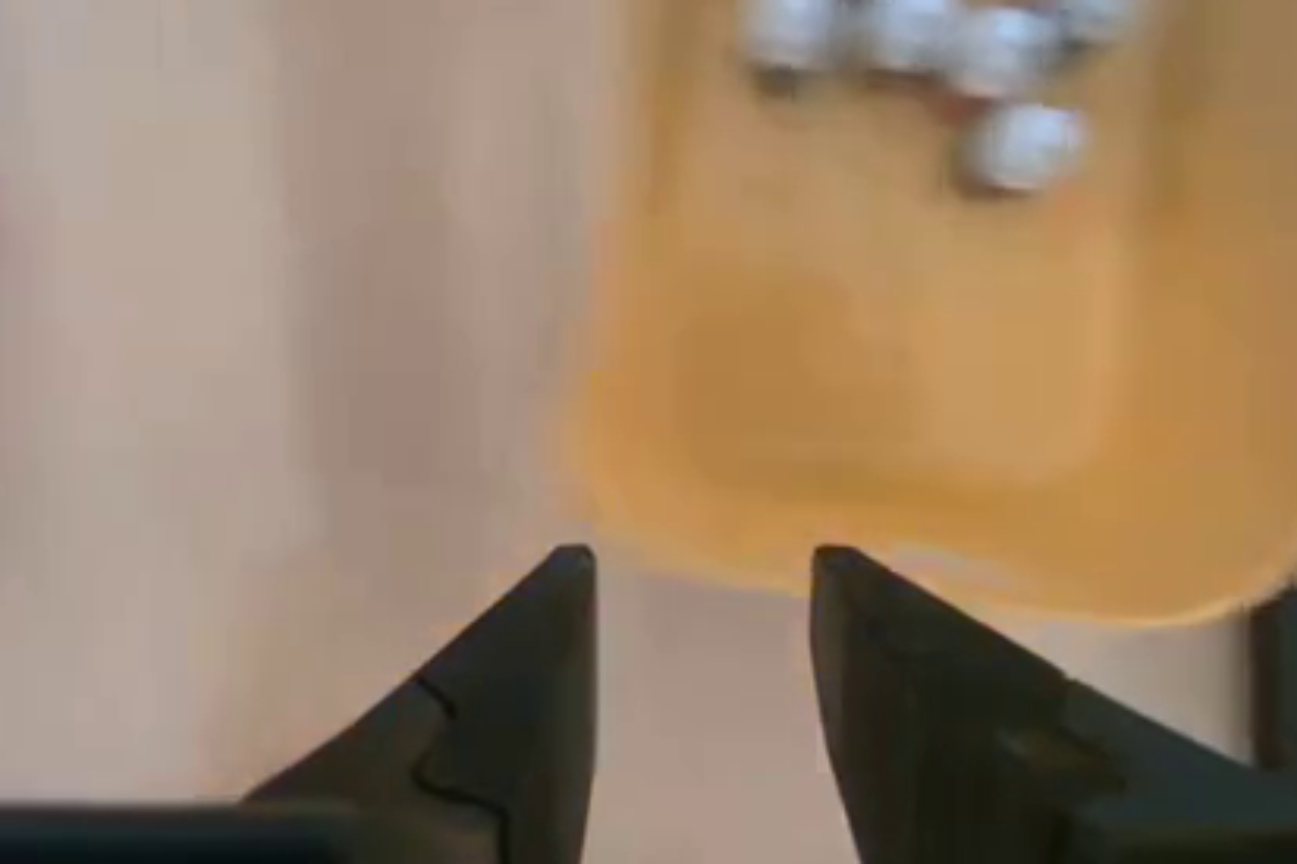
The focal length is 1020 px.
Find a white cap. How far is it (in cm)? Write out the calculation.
Pixel: (915, 10)
Opposite edges: (862, 28), (959, 28)
Span in pixels = 959 - 862 = 97 px
Physical span ≈ 2.4 cm
Depth = focal length × physical span / span in pixels = 1020 × 2.4 / 97 = 25.2 cm
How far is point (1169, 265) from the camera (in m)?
0.23
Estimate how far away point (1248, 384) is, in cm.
20.2
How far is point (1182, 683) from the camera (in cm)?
26.0
